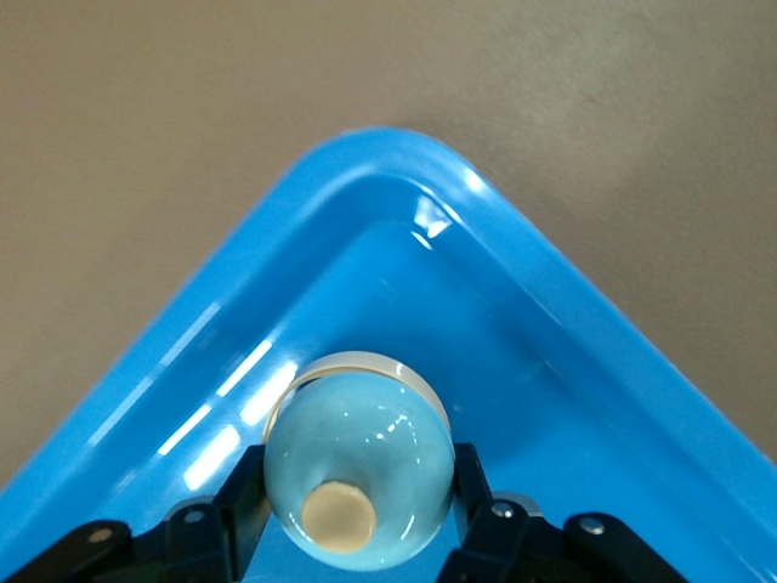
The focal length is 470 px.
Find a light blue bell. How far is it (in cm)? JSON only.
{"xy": [357, 468], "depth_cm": 12.4}
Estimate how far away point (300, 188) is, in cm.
13.6
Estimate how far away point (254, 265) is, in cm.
13.9
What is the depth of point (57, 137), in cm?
18.3
